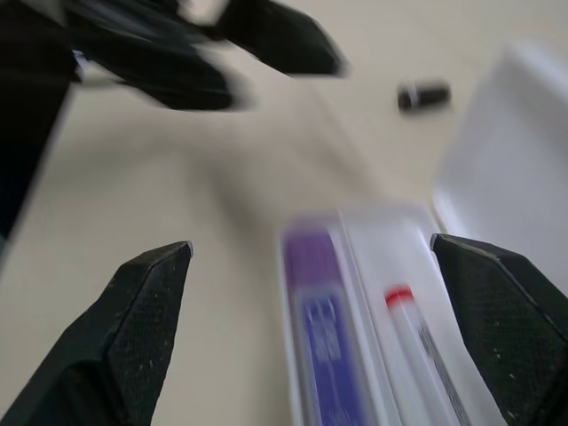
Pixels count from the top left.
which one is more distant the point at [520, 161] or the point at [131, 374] the point at [520, 161]
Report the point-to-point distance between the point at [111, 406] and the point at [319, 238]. approx. 6.1 inches
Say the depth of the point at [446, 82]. approx. 11.8 inches
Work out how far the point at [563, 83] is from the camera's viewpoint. approx. 4.3 inches
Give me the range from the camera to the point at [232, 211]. approx. 9.0 inches
